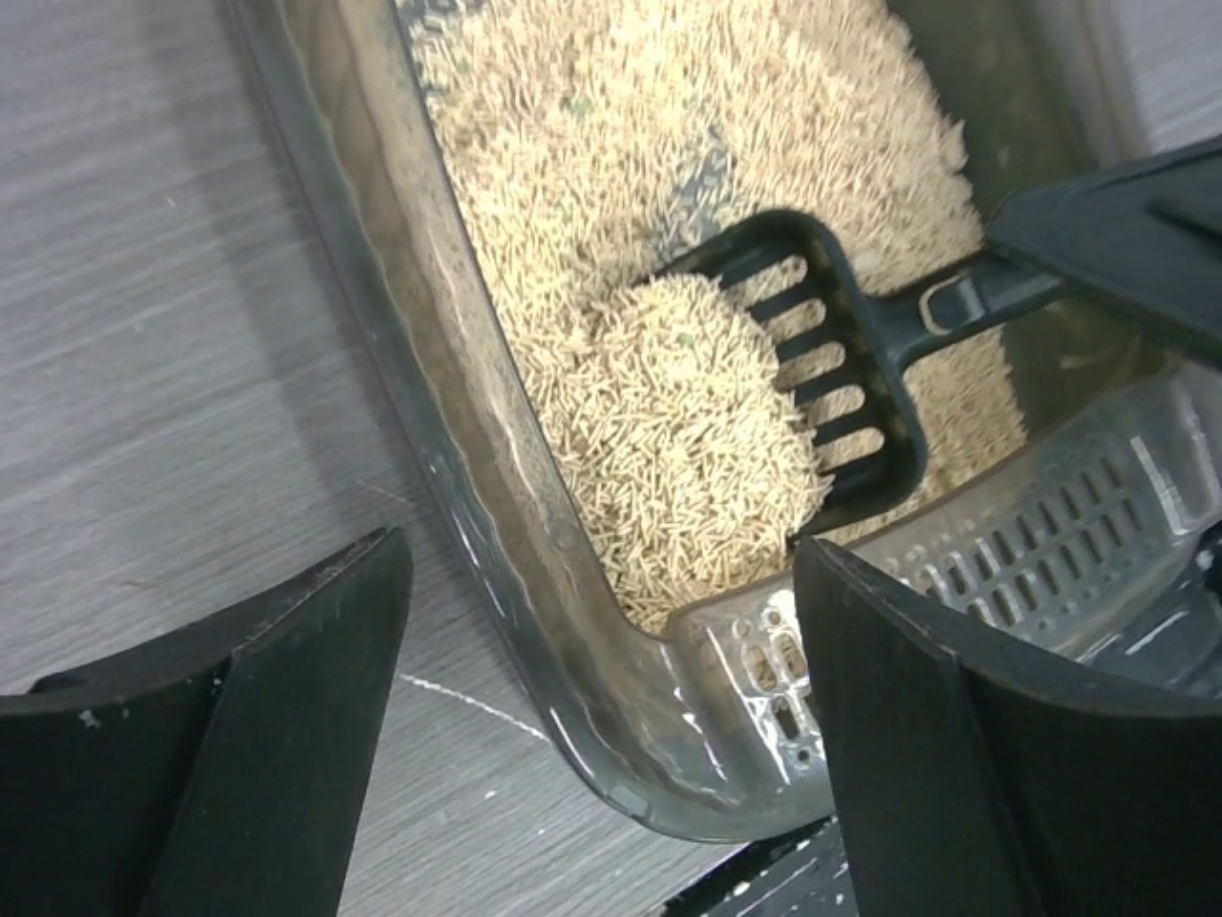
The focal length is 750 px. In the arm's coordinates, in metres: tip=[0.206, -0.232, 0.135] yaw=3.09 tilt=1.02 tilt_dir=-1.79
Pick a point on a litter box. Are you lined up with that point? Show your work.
Litter box: pixel (690, 726)
Where the gripper would land if lowered vertically: (565, 547)
Gap right in the image ≈ 0.034 m
Gap up in the image ≈ -0.044 m
Image right, in the arm's axes = (cos(yaw), sin(yaw)) = (cos(3.09), sin(3.09)) = (-0.999, 0.052)
Image up, in the arm's axes = (-sin(yaw), cos(yaw)) = (-0.052, -0.999)
Move = gap right · image right + gap up · image up = 0.034 · (-0.999, 0.052) + (-0.044) · (-0.052, -0.999) = (-0.032, 0.046) m
New position = tip + move = (0.206, -0.232) + (-0.032, 0.046) = (0.174, -0.186) m
Distance to move = √((-0.032)² + 0.046²) = 0.056 m
Lined up (within 0.02 m)? 0.056 ≥ 0.02, so no
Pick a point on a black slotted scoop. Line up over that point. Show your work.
Black slotted scoop: pixel (982, 291)
Where the gripper would land if lowered vertically: (565, 547)
Gap right in the image ≈ 0.116 m
Gap up in the image ≈ 0.073 m
Image right, in the arm's axes = (cos(yaw), sin(yaw)) = (cos(3.09), sin(3.09)) = (-0.999, 0.052)
Image up, in the arm's axes = (-sin(yaw), cos(yaw)) = (-0.052, -0.999)
Move = gap right · image right + gap up · image up = 0.116 · (-0.999, 0.052) + 0.073 · (-0.052, -0.999) = (-0.120, -0.067) m
New position = tip + move = (0.206, -0.232) + (-0.120, -0.067) = (0.086, -0.299) m
Distance to move = √((-0.120)² + (-0.067)²) = 0.137 m
Lined up before moving (within 0.02 m)? 0.137 ≥ 0.02, so no
